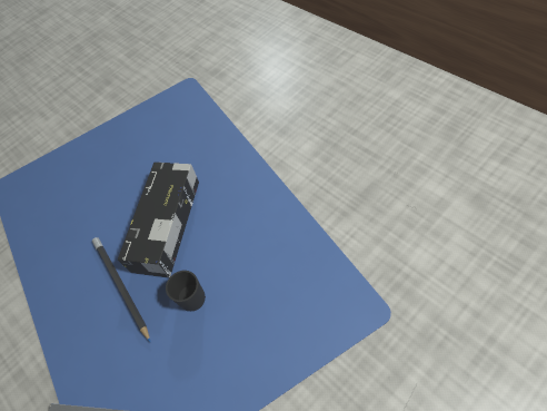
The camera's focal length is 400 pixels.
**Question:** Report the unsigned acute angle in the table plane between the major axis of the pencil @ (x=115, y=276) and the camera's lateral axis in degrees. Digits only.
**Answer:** 54

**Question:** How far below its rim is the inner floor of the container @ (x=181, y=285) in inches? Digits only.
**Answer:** 1.1

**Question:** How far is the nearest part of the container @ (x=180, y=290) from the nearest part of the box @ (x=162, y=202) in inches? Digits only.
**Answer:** 0.7

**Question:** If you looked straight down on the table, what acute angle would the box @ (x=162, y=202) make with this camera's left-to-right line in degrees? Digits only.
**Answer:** 80

